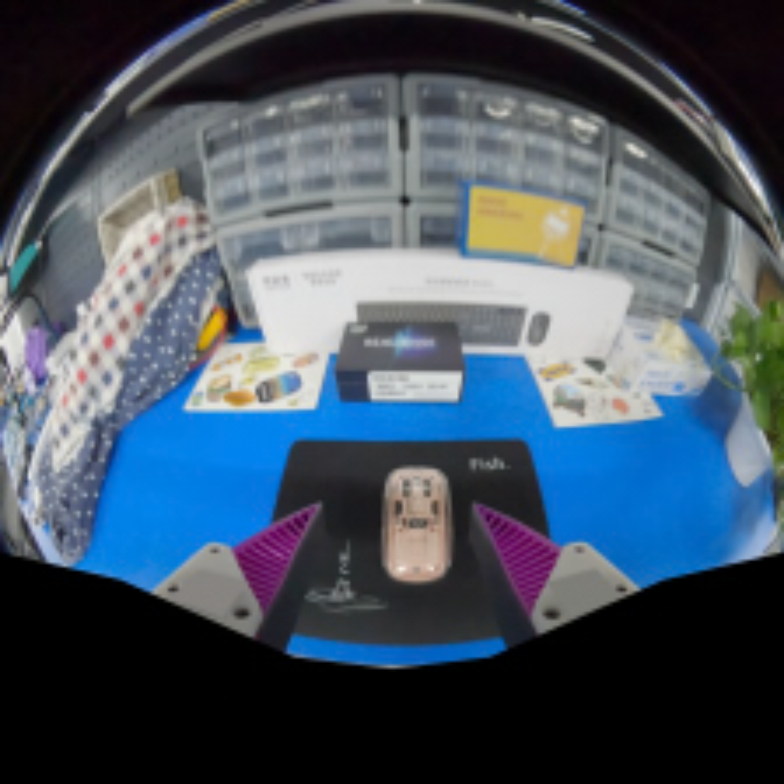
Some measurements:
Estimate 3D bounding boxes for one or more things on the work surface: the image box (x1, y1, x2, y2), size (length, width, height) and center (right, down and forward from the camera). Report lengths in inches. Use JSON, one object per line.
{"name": "small black box", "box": [336, 322, 466, 402], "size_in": [5.6, 3.5, 2.2], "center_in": [0.4, -1.3, 14.8]}

